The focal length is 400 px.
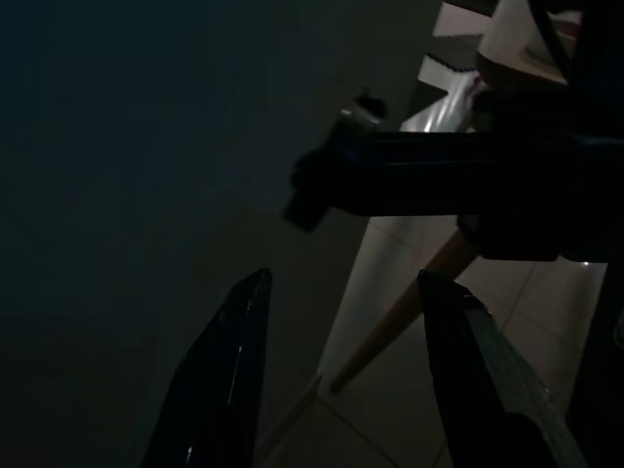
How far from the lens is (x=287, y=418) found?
0.81 meters

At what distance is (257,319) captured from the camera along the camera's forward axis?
0.09 metres

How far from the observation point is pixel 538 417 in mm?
64

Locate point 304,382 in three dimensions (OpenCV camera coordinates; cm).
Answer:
(-1.4, 29.5, 79.5)

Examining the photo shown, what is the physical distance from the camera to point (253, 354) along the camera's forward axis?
86 millimetres

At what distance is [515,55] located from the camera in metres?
0.38

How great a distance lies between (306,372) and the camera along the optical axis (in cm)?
78.4

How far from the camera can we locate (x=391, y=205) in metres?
0.13

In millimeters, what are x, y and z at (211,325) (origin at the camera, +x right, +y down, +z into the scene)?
(-21, 20, 86)

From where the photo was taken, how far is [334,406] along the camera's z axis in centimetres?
85.3

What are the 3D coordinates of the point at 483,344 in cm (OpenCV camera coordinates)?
(3.3, 2.2, 7.7)

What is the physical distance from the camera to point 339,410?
850mm
